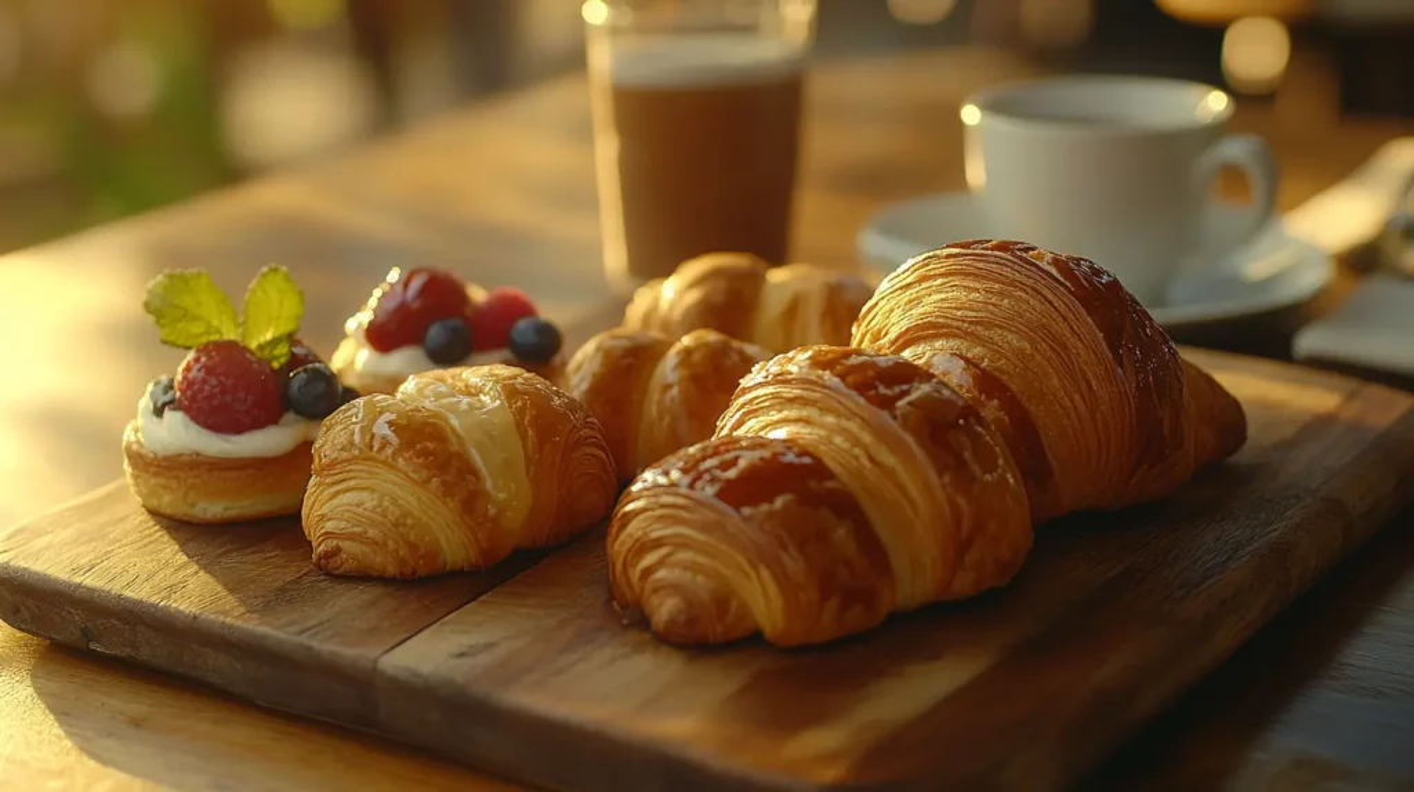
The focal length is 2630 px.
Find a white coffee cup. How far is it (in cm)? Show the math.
Pixel: (1115, 171)
Edge pixels: (964, 142), (1273, 204)
Size in the image = sqrt((1273 - 964)**2 + (204 - 142)**2) = 315 px
Physical size ~ 9.9 cm
Distance = focal length * physical size / size in the image = 2630 * 9.9 / 315 = 82.7 cm
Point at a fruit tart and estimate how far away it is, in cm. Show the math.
Pixel: (228, 403)
Edge pixels: (209, 522), (261, 269)
Size in the image = sqrt((261 - 209)**2 + (522 - 269)**2) = 258 px
Physical size ~ 6.4 cm
Distance = focal length * physical size / size in the image = 2630 * 6.4 / 258 = 65.2 cm
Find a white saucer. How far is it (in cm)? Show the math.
Pixel: (1184, 298)
Edge pixels: (866, 226), (1323, 286)
Size in the image = sqrt((1323 - 866)**2 + (286 - 226)**2) = 461 px
Physical size ~ 14.9 cm
Distance = focal length * physical size / size in the image = 2630 * 14.9 / 461 = 85.0 cm
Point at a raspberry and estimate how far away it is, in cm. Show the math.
Pixel: (228, 388)
Edge pixels: (177, 370), (283, 410)
Size in the image = sqrt((283 - 177)**2 + (410 - 370)**2) = 113 px
Physical size ~ 2.8 cm
Distance = focal length * physical size / size in the image = 2630 * 2.8 / 113 = 65.2 cm
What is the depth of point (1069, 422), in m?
0.614
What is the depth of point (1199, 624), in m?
0.575
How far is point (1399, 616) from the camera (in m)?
0.607
